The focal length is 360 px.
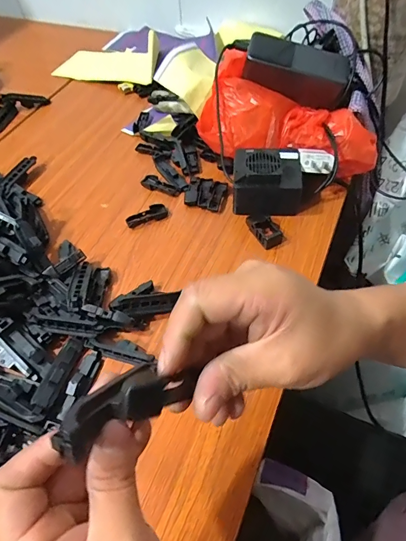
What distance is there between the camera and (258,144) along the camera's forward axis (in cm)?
45.9

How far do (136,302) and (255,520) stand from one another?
12.59 inches

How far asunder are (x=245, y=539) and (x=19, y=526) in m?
0.387

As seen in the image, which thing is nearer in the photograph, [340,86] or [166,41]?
[340,86]

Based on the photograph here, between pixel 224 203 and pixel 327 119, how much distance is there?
0.562 feet

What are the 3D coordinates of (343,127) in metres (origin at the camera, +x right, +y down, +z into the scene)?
(0.174, -0.176, 0.445)

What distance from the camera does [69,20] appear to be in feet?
2.655

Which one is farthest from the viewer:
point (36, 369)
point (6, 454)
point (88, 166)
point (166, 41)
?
point (166, 41)

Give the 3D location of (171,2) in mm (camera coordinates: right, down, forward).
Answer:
(-60, -516, 694)

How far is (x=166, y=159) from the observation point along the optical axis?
499 millimetres

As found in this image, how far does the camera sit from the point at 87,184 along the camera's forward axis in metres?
0.485

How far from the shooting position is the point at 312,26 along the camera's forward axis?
0.510 meters

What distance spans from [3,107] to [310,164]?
48.4 cm

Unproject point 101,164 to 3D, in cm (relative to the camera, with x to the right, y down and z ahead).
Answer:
(-14.4, -15.0, 51.2)

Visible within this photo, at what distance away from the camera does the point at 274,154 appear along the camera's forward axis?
0.409m

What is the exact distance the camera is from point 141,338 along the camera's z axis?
0.350m

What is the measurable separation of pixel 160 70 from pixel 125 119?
0.092 metres

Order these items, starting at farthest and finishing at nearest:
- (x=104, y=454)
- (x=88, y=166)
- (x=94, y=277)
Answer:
1. (x=88, y=166)
2. (x=94, y=277)
3. (x=104, y=454)

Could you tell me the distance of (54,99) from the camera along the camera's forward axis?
0.616 meters

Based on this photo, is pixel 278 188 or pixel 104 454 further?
pixel 278 188

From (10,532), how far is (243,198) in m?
0.355

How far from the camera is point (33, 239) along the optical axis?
381 millimetres

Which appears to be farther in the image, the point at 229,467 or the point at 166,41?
the point at 166,41
